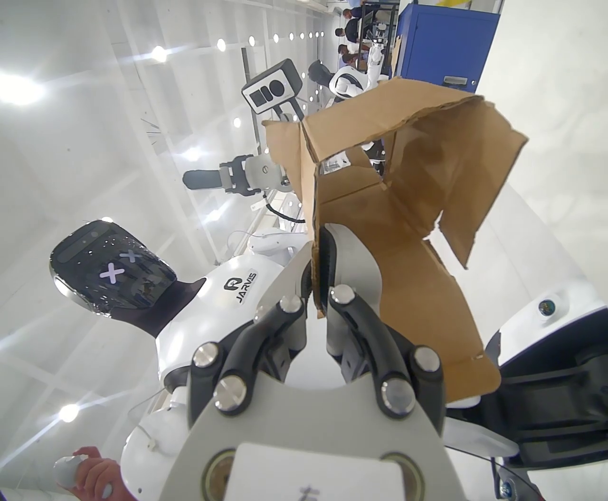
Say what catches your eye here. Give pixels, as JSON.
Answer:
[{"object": "thin brown cardboard carton", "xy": [403, 190]}]

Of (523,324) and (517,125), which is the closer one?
(517,125)

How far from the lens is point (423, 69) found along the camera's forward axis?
3.385 feet

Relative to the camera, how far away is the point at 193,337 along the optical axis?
1.284ft

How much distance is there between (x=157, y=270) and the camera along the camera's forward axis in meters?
0.490

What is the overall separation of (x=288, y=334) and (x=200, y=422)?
0.124ft

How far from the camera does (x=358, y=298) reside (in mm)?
83

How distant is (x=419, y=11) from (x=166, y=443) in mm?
1522

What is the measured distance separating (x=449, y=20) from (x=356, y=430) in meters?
1.392

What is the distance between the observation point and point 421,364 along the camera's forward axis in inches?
2.56

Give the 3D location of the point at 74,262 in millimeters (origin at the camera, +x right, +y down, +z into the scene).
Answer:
(-443, 40, 390)

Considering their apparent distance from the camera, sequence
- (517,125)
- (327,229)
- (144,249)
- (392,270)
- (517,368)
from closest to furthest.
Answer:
(327,229), (392,270), (517,125), (144,249), (517,368)

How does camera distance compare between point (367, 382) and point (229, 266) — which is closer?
point (367, 382)

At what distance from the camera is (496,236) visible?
4.345ft

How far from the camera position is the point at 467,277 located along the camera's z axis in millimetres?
1525

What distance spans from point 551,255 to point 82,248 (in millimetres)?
1584

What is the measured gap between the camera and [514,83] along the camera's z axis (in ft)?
1.403

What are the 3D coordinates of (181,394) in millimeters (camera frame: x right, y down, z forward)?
(-213, 253, 355)
